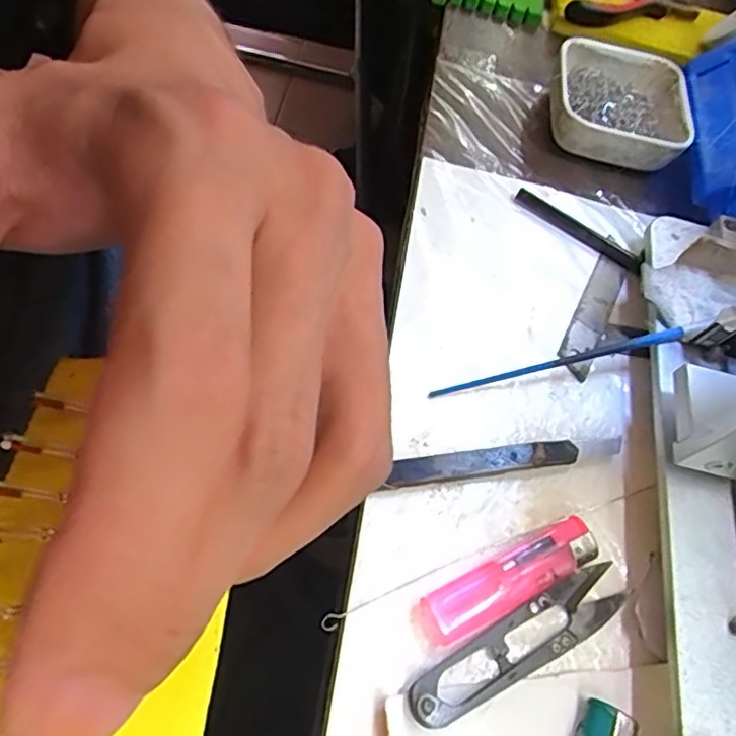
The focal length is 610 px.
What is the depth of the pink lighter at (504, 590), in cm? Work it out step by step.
Edge pixels: (417, 633), (589, 530)
Physical size: about 8.1 cm
Apparent size = sqrt((589 - 417)^2 + (633 - 530)^2) = 200 px
Distance from the camera = focal length * physical size / apparent size = 610 * 8.1 / 200 = 24.7 cm
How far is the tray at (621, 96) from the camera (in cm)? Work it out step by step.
Edge pixels: (549, 104), (690, 104)
Physical size: about 8.8 cm
Apparent size = 690 - 549 = 141 px
Distance from the camera = focal length * physical size / apparent size = 610 * 8.8 / 141 = 38.1 cm
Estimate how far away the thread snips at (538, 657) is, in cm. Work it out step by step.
Edge pixels: (419, 725), (622, 593)
Physical size: about 9.2 cm
Apparent size = sqrt((622 - 419)^2 + (725 - 593)^2) = 242 px
Distance from the camera = focal length * physical size / apparent size = 610 * 9.2 / 242 = 23.2 cm
